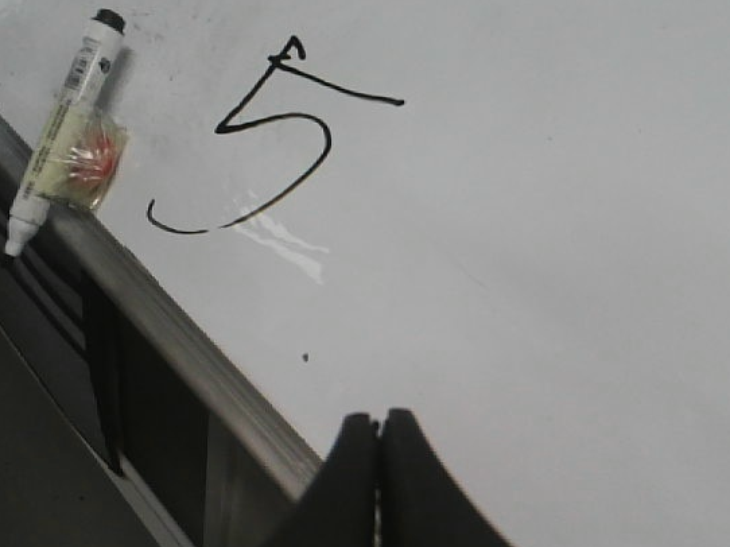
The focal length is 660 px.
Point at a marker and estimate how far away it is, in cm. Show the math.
Position in the image: (103, 39)
Opposite edges: (9, 255), (114, 13)
Size in the image = sqrt((114 - 9)^2 + (255 - 13)^2) = 264 px
Physical size: about 12.3 cm
Depth = focal length * physical size / size in the image = 660 * 12.3 / 264 = 30.8 cm
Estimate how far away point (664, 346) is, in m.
0.220
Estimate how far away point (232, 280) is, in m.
0.285
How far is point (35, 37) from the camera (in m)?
0.362
